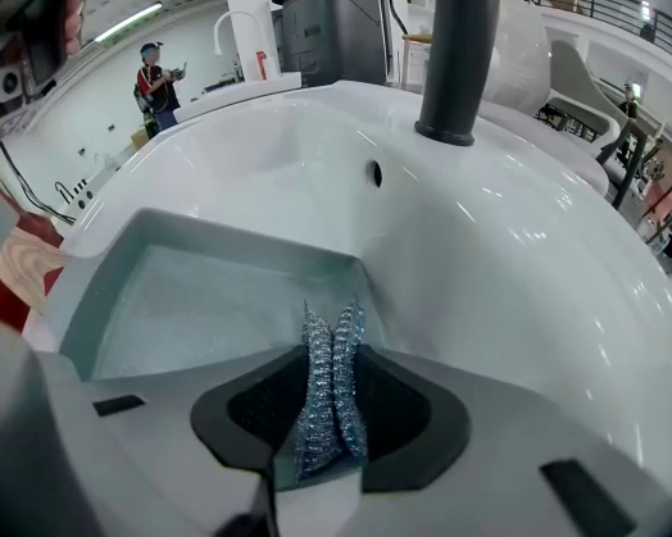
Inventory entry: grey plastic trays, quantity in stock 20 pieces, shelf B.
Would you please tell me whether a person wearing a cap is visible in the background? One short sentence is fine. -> Yes, a person wearing a cap is standing in the background.
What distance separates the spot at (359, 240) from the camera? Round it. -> Around 18 centimeters.
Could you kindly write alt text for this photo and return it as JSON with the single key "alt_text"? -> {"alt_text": "Wide-angle view from a gripper with shiny, ribbed silvery-blue strips between its jaws, above a glossy white basin holding a greyish tray."}
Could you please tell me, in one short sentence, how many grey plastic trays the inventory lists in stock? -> The inventory lists 20 pieces in stock.
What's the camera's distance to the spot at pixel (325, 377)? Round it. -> Around 10 centimeters.
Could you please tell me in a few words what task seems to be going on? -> Handling a tray in a basin
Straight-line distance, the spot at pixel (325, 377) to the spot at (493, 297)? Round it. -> Around 9 centimeters.
